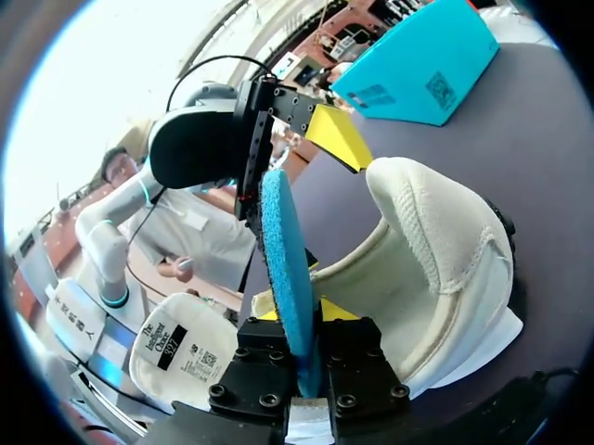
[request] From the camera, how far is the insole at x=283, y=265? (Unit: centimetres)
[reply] About 6.1 cm.
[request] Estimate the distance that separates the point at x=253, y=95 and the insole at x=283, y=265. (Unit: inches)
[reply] About 4.7 in.
